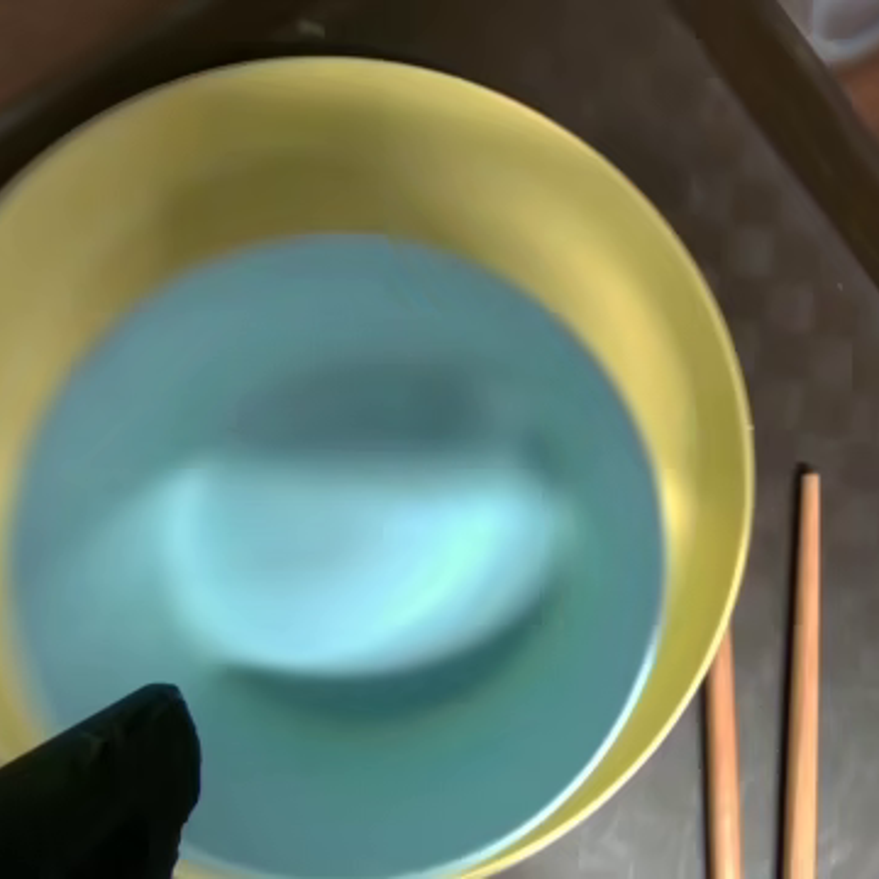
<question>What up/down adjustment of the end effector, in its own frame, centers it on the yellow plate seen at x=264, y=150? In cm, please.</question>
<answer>In the end effector's frame, the vertical correction needed to align with the yellow plate seen at x=264, y=150 is 5.2 cm up.</answer>
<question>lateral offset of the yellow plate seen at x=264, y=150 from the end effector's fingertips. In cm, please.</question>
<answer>For the yellow plate seen at x=264, y=150: 6.5 cm left.</answer>
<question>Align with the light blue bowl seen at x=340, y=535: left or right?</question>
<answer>Left, as far as I can tell.</answer>
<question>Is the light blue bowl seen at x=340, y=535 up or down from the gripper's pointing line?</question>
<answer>In gripper coordinates, pointing straight at the light blue bowl seen at x=340, y=535 requires the gripper to move down.</answer>
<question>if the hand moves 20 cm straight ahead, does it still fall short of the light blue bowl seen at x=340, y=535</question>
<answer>no</answer>
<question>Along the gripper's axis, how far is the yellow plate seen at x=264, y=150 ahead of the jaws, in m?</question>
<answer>Around 0.124 m forward.</answer>
